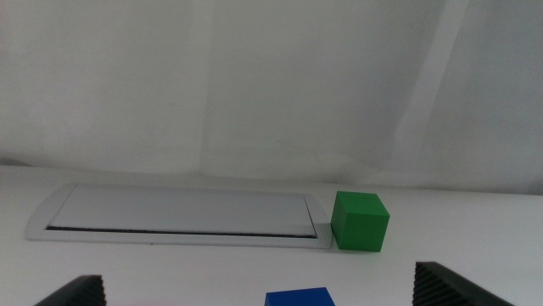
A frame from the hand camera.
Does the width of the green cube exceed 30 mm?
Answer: Yes.
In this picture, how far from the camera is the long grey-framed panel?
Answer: 464 mm.
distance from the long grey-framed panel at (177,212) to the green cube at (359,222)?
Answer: 214 mm.
